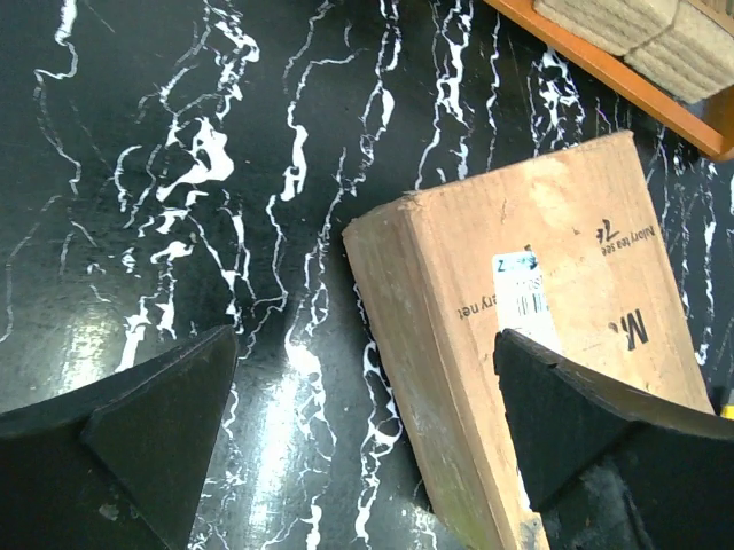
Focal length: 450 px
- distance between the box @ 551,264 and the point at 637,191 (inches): 3
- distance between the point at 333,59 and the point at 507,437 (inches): 10
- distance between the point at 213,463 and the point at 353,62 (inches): 11
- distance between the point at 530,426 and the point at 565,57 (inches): 15
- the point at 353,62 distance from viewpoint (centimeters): 32
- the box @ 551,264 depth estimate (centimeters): 24
